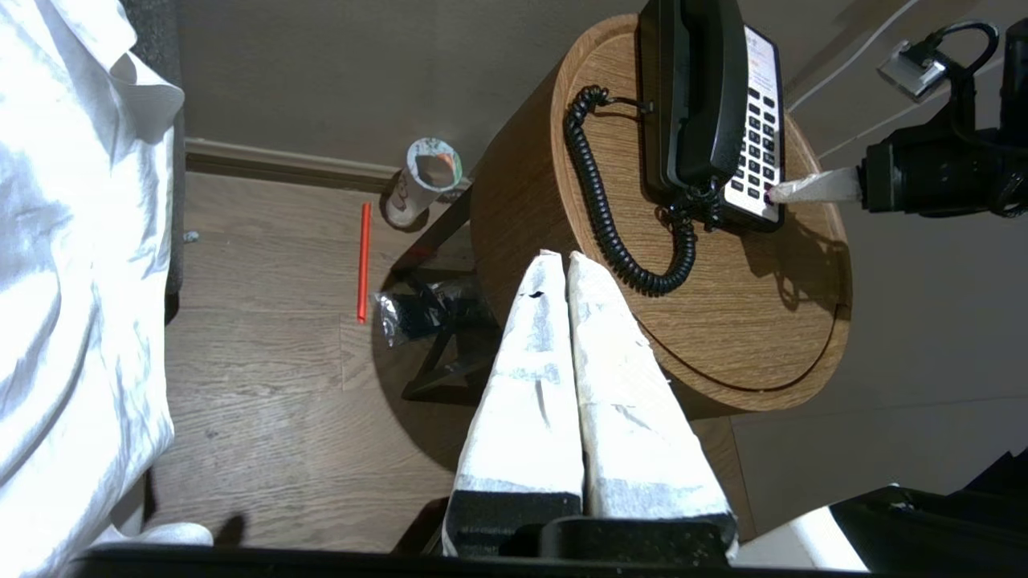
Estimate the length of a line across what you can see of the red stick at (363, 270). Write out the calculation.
Actual size ~ 22.8 cm
Edge pixels: (361, 323), (366, 202)
Apparent size = sqrt((366 - 361)**2 + (323 - 202)**2) = 121 px
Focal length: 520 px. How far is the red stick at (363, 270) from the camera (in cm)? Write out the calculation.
Depth = focal length * actual size / apparent size = 520 * 22.8 / 121 = 98.0 cm
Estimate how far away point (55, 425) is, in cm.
23.2
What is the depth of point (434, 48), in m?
0.666
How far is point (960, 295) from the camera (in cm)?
87.1
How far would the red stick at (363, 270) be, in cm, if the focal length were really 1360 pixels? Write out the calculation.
Depth = focal length * actual size / apparent size = 1360 * 22.8 / 121 = 256.3 cm
